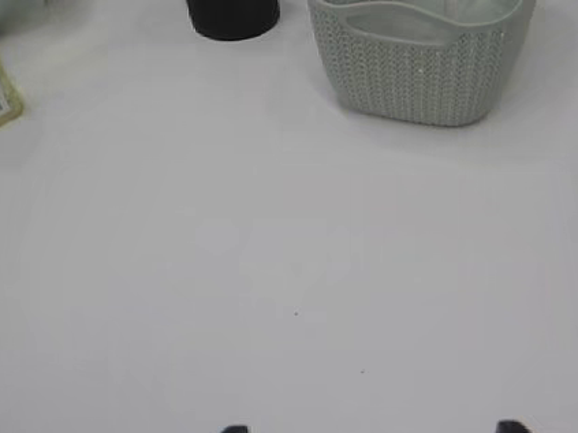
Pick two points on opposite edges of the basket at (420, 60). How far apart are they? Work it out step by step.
Physical span ≈ 13.5 cm
Edges: (323, 63), (514, 63)
Apparent span = 514 - 323 = 191 px
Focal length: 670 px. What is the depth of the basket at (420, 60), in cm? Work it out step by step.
Depth = focal length · physical span / apparent span = 670 · 13.5 / 191 = 47.4 cm
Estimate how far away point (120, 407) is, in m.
0.372
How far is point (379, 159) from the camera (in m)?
0.487
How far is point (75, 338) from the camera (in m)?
0.400
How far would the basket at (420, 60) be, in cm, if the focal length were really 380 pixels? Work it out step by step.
Depth = focal length · physical span / apparent span = 380 · 13.5 / 191 = 26.9 cm
